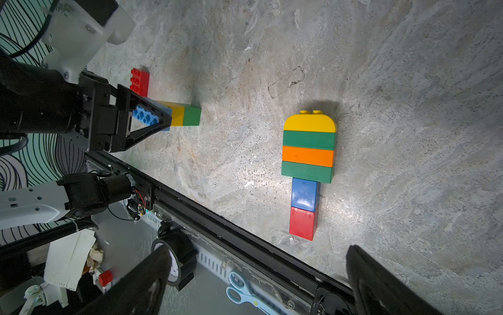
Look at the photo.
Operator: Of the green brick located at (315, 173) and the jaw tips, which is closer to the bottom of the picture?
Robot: the jaw tips
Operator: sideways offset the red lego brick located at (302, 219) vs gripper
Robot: 6.1 cm right
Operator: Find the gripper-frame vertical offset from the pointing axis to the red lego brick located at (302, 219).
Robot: 8.9 cm down
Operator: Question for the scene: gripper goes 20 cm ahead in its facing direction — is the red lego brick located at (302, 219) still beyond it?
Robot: no
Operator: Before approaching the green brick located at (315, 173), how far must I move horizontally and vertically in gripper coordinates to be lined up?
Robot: 7.2 cm right; 2.9 cm down
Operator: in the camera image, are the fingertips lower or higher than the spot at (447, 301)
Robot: higher
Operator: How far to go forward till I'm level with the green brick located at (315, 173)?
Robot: 12.6 cm
